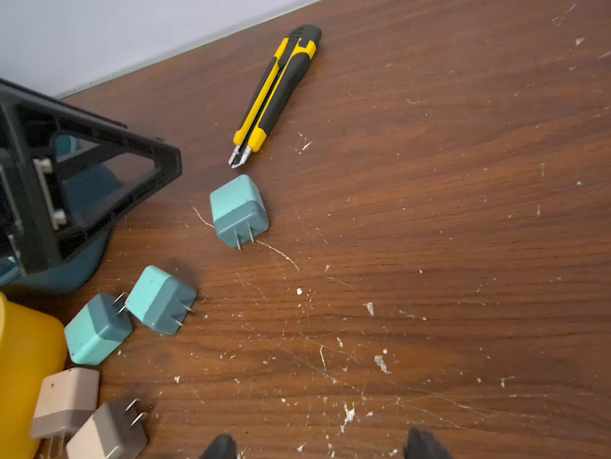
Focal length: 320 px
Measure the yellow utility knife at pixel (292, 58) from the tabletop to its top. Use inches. 1.1 inches
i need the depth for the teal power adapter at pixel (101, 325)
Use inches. 11.3 inches
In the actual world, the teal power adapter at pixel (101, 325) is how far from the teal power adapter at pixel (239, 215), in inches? 6.1 inches
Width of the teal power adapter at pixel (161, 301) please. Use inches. 2.1 inches
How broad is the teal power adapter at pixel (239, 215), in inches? 1.8 inches
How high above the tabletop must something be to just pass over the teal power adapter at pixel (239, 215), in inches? 1.4 inches
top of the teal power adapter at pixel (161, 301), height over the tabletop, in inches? 1.3 inches
